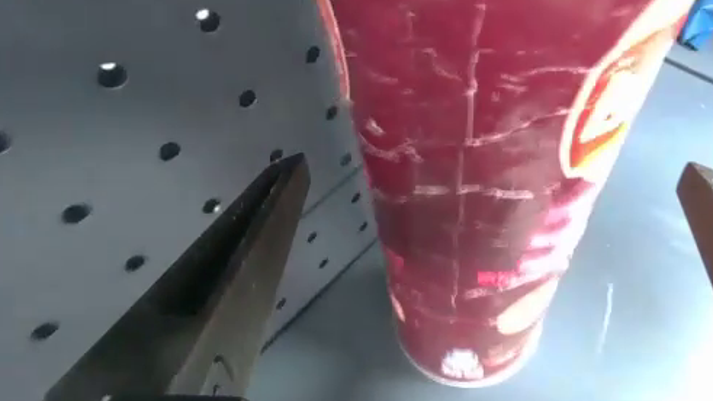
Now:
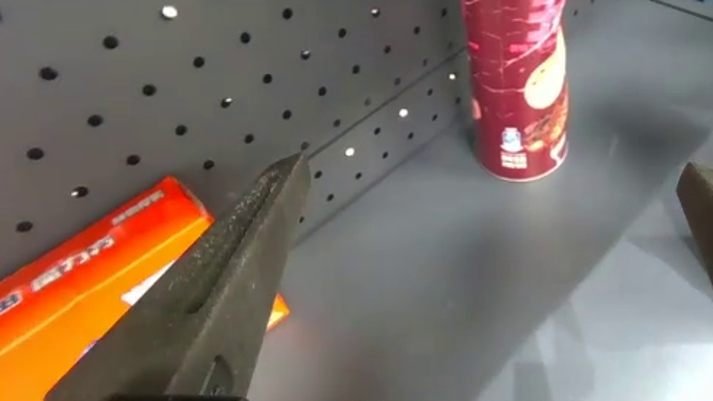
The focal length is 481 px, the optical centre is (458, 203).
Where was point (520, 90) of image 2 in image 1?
[486, 320]
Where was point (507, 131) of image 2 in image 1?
[456, 351]
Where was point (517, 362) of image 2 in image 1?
out of view
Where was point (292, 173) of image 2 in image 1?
on the gripper
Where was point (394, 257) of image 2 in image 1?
out of view
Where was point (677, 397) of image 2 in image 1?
out of view
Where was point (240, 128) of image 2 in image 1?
out of view
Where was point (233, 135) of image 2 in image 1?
out of view
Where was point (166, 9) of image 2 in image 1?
out of view
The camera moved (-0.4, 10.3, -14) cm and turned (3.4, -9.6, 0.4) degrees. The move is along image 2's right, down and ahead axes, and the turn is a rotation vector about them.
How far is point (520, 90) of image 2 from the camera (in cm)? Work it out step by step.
Match in image 1: (486, 320)
Lens distortion: small
Corrected for the turn = (486, 320) rotated by (-3.4, 9.6, -0.4) degrees = (571, 354)
Disparity in y = 354 − 90 = 264 px
Pixels from centre = 354 − 203 = 151 px
Depth = (focal length × move down − pixels from centre × move ahead) ÷ disparity = (481 × 10.3 − 151 × (-14)) ÷ 264 = (4954.3 − (-2114)) ÷ 264 = 7068.3 ÷ 264 = 26.8 cm
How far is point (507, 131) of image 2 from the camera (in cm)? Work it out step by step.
Match in image 1: (456, 351)
Lens distortion: small
Corrected for the turn = (456, 351) rotated by (-3.4, 9.6, -0.4) degrees = (539, 385)
Disparity in y = 385 − 131 = 254 px
Pixels from centre = 385 − 203 = 182 px
Depth = (focal length × move down − pixels from centre × move ahead) ÷ disparity = (481 × 10.3 − 182 × (-14)) ÷ 254 = (4954.3 − (-2548)) ÷ 254 = 7502.3 ÷ 254 = 29.5 cm
